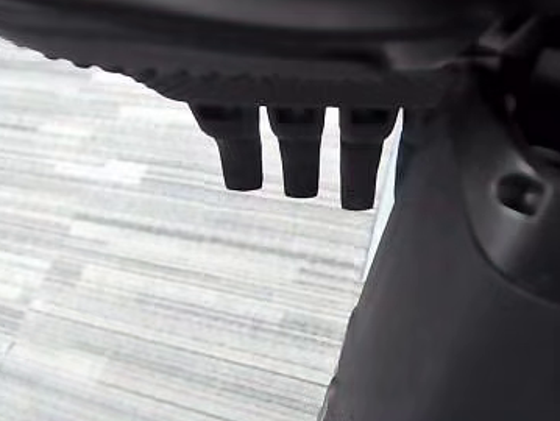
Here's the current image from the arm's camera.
Distance between the spot at pixel 506,343 and the spot at pixel 367,384 please
Answer in centimetres.
=> Close to 4.3 cm.
what depth is the spot at pixel 270,201 at
Answer in centimetres.
=> Roughly 69.3 cm.
Distance from the spot at pixel 181,253 to the spot at pixel 270,201 in centimetres?
=> My estimate is 14.8 cm.
What's the depth of the spot at pixel 194,365 in this frame in centimetres?
=> It's roughly 63.0 cm from the lens.
Is the spot at pixel 181,253 set back farther from the camera than the spot at pixel 465,16? Reply YES or NO.
=> YES
How far away does the spot at pixel 506,343 sit from the point where this was shot in centimetres?
=> That's 6.5 cm.
